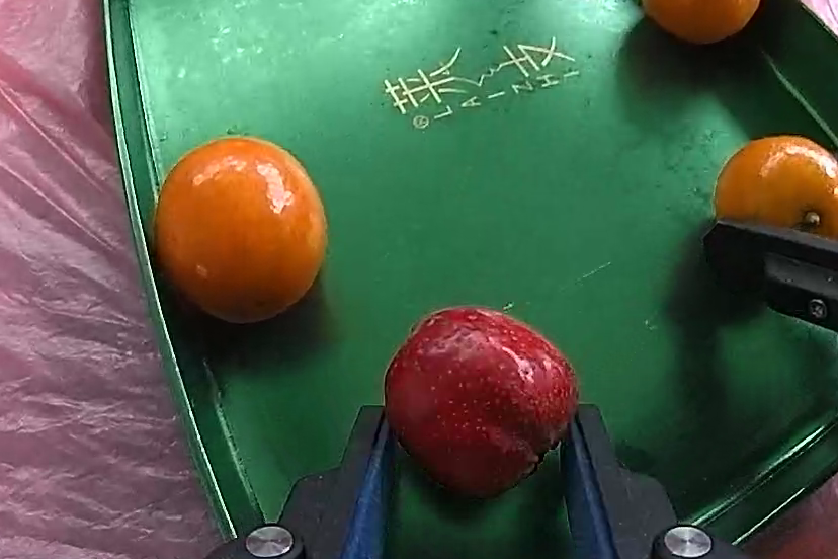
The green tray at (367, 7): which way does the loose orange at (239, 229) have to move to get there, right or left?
right
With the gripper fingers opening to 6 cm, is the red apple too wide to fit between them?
no
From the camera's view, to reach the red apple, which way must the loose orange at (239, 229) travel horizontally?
right
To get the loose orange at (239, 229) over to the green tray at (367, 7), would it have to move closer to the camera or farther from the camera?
farther
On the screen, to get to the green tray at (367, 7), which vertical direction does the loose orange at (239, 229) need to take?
up
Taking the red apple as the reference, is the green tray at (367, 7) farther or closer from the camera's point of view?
farther
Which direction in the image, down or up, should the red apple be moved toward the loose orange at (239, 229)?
up
